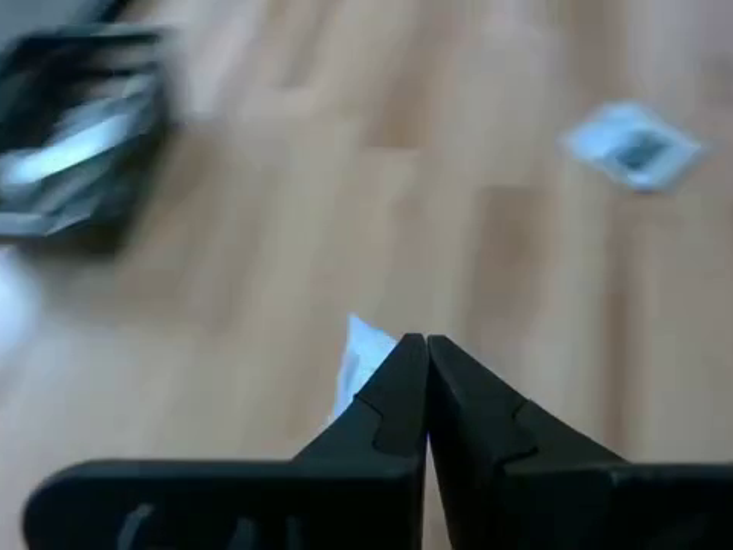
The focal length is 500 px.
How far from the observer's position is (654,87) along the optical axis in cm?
31.3

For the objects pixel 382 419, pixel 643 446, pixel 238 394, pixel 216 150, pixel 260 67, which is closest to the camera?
pixel 382 419

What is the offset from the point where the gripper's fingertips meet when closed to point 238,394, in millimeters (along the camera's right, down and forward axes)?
(-78, 39, 139)

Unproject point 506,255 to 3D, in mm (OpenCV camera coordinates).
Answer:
(76, -10, 267)

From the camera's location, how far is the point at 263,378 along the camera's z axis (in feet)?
0.821

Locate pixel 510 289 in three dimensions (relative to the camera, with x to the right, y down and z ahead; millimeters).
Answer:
(76, 8, 256)

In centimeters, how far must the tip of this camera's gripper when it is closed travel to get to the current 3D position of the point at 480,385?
2.9

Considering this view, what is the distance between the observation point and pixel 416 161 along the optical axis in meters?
0.307

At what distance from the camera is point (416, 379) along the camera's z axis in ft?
0.269

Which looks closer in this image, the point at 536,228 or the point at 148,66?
the point at 536,228

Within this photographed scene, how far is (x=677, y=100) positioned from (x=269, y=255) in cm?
27.3

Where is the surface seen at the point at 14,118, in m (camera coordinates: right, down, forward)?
(-0.228, -0.101, 0.328)

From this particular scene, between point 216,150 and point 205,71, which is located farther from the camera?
point 205,71

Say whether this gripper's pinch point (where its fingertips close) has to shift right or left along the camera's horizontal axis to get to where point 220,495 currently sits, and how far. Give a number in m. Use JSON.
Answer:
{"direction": "left", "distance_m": 0.025}

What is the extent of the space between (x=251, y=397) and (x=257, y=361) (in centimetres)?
1.9

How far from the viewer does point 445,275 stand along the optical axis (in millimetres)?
266

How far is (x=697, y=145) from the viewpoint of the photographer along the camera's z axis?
0.937 feet

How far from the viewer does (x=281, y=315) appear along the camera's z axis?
266 mm

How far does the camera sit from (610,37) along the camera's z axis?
0.342 m

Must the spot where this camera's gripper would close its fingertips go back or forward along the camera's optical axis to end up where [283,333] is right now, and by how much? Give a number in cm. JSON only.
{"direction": "forward", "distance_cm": 15.2}

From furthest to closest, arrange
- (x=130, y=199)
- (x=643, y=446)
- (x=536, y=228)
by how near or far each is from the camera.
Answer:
(x=130, y=199) → (x=536, y=228) → (x=643, y=446)

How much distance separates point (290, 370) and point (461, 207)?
0.133m

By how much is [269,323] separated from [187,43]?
26.2 centimetres

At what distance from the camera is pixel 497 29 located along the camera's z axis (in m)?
0.360

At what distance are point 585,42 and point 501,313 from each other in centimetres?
22.2

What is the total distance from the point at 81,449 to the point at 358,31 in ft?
1.084
